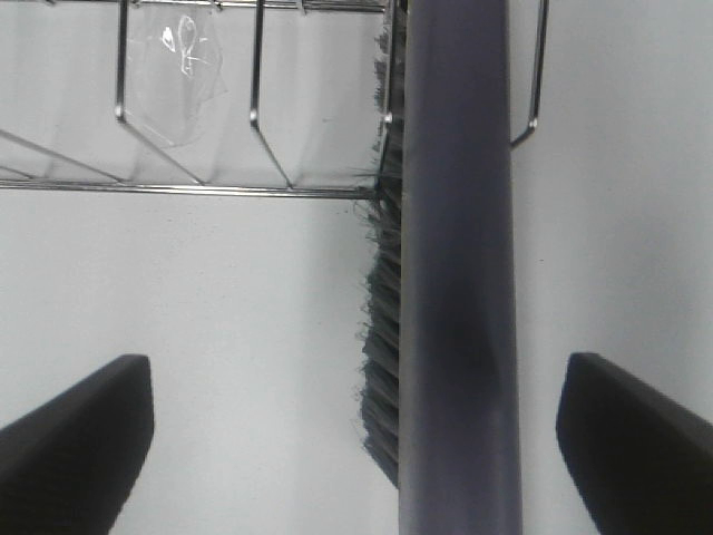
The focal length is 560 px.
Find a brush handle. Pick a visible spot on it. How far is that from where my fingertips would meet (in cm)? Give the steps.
Where the fingertips would meet: at (357, 393), depth: about 12.0 cm
Brush handle: at (459, 443), depth: about 14.5 cm
Forward = object depth - fingertip depth = 14.5 - 12.0 = 2.5 cm
Right of the fingertips: about 2.6 cm
Down from the fingertips: about 1.9 cm
Distance = sqrt(forward^2 + right^2 + down^2) = sqrt(2.5^2 + 2.6^2 + 1.9^2) = 4.1 cm
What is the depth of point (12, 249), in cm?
25.5
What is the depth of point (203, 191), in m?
0.257
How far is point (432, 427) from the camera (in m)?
0.148
